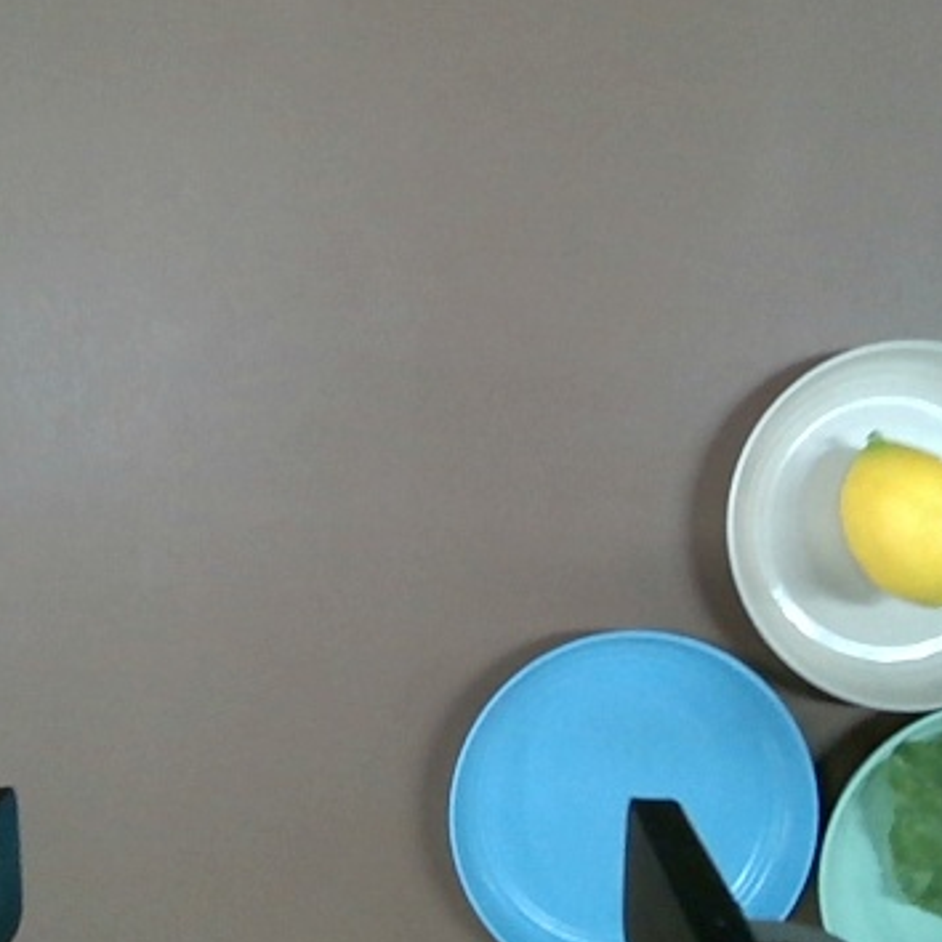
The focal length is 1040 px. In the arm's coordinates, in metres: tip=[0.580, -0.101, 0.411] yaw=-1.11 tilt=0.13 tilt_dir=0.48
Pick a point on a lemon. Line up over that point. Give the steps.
Lemon: at (916, 533)
Going straight down, the gripper lands at: (375, 598)
Error right in the picture: about 0.268 m
Error up in the picture: about 0.032 m
Picture right, in the arm's axes = (cos(yaw), sin(yaw)) = (cos(-1.11), sin(-1.11)) = (0.445, -0.896)
Picture up, in the arm's axes = (-sin(yaw), cos(yaw)) = (0.896, 0.445)
Move = error right * picture right + error up * picture up = 0.268 * (0.445, -0.896) + 0.032 * (0.896, 0.445) = (0.148, -0.226) m
New position = tip + move = (0.580, -0.101) + (0.148, -0.226) = (0.728, -0.327) m
Distance to move = sqrt(0.148^2 + (-0.226)^2) = 0.270 m
Lined up before the move (within 0.02 m)? 0.270 >= 0.02, so no
